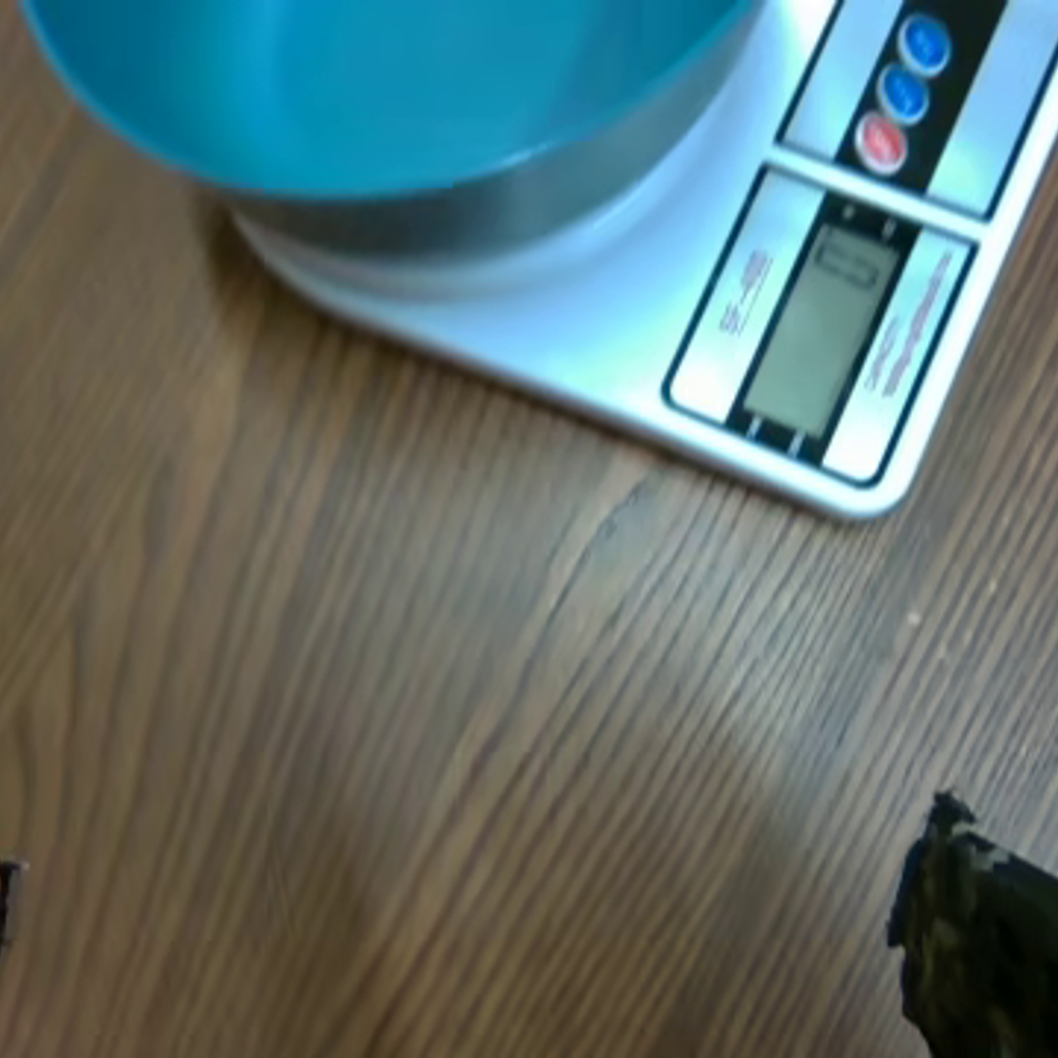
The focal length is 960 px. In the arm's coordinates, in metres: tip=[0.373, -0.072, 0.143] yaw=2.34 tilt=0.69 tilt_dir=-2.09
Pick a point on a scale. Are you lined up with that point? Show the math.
Scale: pixel (742, 312)
Going straight down, the gripper lands at: (586, 787)
Gap right in the picture: about 0.042 m
Gap up in the picture: about 0.114 m
Picture right, in the arm's axes = (cos(yaw), sin(yaw)) = (cos(2.34), sin(2.34)) = (-0.696, 0.718)
Picture up, in the arm's axes = (-sin(yaw), cos(yaw)) = (-0.718, -0.696)
Move = gap right * picture right + gap up * picture up = 0.042 * (-0.696, 0.718) + 0.114 * (-0.718, -0.696) = (-0.111, -0.049) m
Goal = tip + move = (0.373, -0.072) + (-0.111, -0.049) = (0.262, -0.121) m
Length of the move = sqrt((-0.111)^2 + (-0.049)^2) = 0.121 m
Lined up (within 0.02 m)? 0.121 >= 0.02, so no
